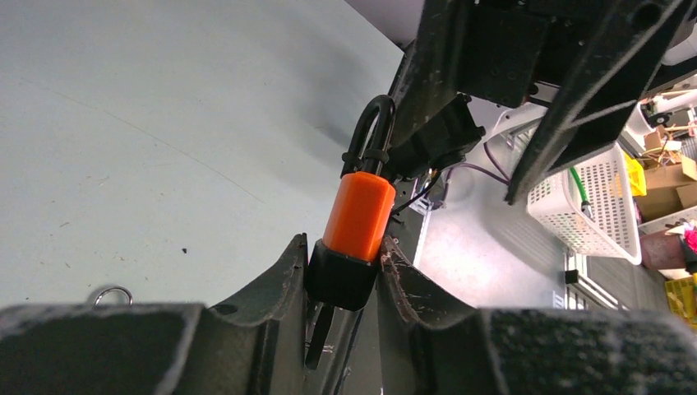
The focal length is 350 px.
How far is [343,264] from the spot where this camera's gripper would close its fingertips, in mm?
38

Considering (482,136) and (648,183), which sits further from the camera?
(648,183)

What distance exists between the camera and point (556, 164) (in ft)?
0.53

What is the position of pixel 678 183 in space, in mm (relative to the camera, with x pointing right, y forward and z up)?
(2794, 2989, 127)

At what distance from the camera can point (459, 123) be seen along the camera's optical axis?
1.435ft

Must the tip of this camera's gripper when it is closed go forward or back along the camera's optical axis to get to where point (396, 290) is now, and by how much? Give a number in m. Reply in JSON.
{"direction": "back", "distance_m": 0.062}

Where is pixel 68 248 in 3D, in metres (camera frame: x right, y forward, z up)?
(-0.251, 0.311, -0.045)

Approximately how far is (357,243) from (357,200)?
14 millimetres

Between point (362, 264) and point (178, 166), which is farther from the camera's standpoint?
point (178, 166)

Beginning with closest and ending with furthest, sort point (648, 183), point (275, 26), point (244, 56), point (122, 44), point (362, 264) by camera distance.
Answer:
point (362, 264), point (122, 44), point (244, 56), point (275, 26), point (648, 183)

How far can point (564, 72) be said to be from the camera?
0.588ft

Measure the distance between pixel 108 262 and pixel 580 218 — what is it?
74.1 centimetres

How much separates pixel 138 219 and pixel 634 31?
39.3 centimetres

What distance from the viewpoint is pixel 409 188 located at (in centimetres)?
55.3

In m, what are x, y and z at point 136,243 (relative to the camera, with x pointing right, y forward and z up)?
(-0.209, 0.341, -0.044)

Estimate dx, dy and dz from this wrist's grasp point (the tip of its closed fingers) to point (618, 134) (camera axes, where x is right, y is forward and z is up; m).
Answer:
(0.130, 0.019, 0.049)

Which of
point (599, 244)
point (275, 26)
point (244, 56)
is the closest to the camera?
point (244, 56)

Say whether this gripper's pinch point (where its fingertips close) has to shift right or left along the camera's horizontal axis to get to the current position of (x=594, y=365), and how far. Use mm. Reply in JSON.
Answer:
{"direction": "right", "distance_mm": 23}

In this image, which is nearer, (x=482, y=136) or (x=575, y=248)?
(x=482, y=136)

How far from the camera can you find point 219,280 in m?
0.37

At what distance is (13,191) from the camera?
304 millimetres

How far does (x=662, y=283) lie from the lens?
3.11 metres

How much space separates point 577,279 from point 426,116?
701 mm

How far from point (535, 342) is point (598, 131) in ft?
0.59

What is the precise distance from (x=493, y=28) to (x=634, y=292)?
347.8 centimetres

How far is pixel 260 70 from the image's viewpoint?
0.49 metres

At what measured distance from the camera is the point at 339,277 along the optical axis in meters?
0.11
